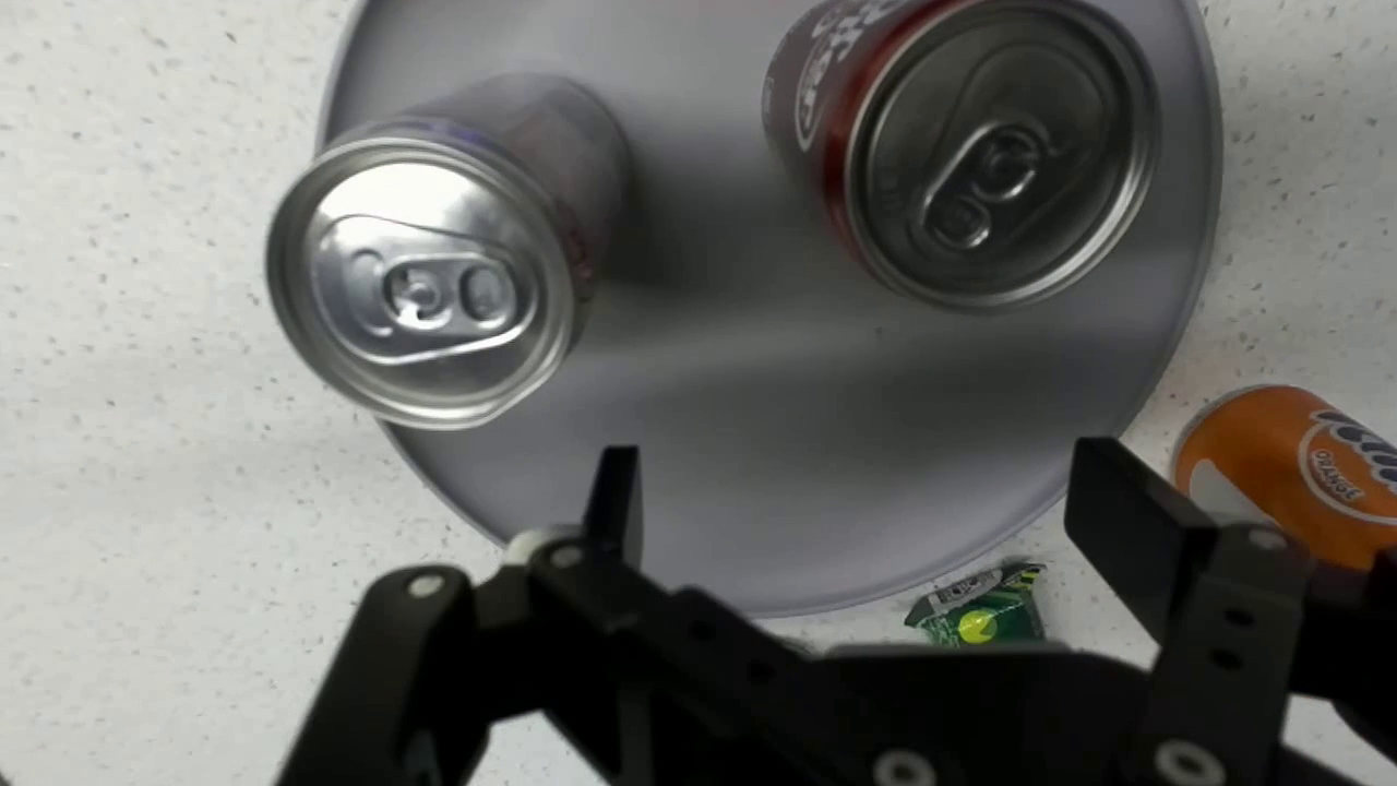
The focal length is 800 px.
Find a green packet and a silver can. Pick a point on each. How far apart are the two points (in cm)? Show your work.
Green packet: at (982, 611), depth ≈ 30.3 cm
Silver can: at (425, 289), depth ≈ 14.0 cm
Difference in the image plane ≈ 18.6 cm
Depth difference = 30.3 − 14.0 = 16.3 cm
Total distance = √(difference in the image plane² + depth difference²) = √(18.6² + 16.3²) = 24.7 cm
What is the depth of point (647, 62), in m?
0.223
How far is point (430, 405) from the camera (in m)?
0.151
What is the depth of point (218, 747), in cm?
34.2
